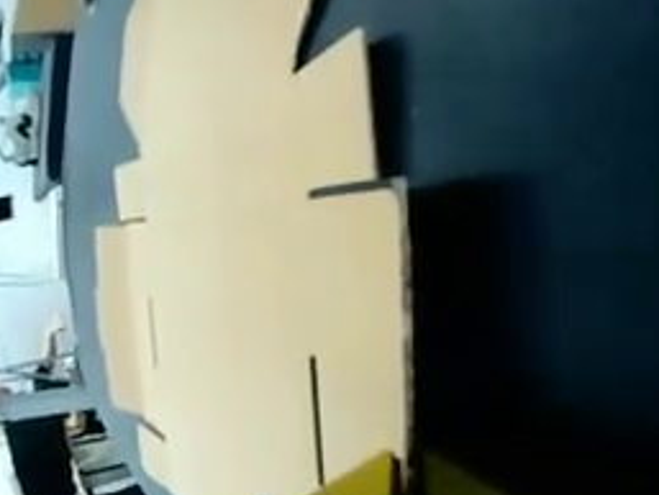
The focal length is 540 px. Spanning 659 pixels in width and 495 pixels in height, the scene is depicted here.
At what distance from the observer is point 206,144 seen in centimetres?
22.1

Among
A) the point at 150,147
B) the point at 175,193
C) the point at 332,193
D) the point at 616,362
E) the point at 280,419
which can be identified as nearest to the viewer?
the point at 616,362

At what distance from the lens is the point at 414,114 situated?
11.8 cm

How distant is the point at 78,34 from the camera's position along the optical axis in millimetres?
697

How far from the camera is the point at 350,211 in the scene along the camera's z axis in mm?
135

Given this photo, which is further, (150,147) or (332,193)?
(150,147)

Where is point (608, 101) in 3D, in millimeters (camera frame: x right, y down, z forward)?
(46, -25, 78)

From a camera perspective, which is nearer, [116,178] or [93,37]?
[116,178]

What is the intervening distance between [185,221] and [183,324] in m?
0.052

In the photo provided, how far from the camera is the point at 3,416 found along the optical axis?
1.571m

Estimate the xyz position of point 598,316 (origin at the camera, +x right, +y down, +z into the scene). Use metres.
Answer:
(0.045, 0.012, 0.082)

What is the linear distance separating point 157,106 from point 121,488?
271.7cm

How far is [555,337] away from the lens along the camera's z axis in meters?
0.090

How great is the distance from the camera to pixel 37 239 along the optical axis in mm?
2855

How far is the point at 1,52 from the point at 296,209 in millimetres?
1579

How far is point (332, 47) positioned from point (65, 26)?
1300 mm

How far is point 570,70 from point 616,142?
0.053ft

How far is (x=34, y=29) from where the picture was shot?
1.135 meters

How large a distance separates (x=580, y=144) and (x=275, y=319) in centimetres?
11.5

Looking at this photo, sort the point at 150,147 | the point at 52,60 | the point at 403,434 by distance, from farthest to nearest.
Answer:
the point at 52,60, the point at 150,147, the point at 403,434

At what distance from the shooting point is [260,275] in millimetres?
180

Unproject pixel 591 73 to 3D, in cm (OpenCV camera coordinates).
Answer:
(4.4, -3.0, 8.0)

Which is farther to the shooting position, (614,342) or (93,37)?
(93,37)
